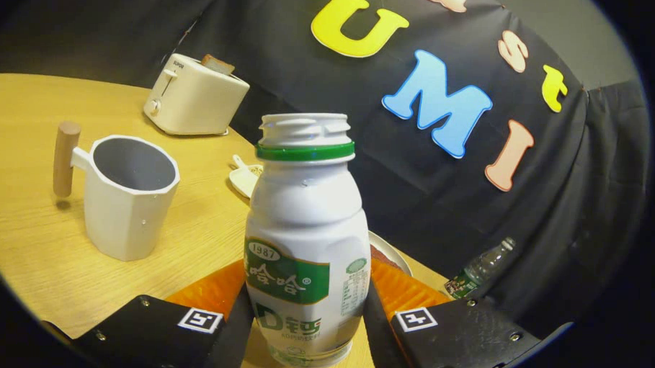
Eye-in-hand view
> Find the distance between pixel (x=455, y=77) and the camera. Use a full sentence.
Pixel (x=455, y=77) sits 27.4 in from the camera.
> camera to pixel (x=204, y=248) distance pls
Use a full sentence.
In this image, the depth of pixel (x=204, y=248) is roughly 10.0 in.
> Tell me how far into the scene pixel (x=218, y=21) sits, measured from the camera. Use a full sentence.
In camera coordinates, pixel (x=218, y=21) has a depth of 29.7 in.
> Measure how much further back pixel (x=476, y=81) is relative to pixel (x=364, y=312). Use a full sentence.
Compared with pixel (x=364, y=312), pixel (x=476, y=81) is farther from the lens by 22.7 in.
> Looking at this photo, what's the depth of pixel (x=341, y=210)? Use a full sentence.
Pixel (x=341, y=210) sits 3.5 in from the camera.
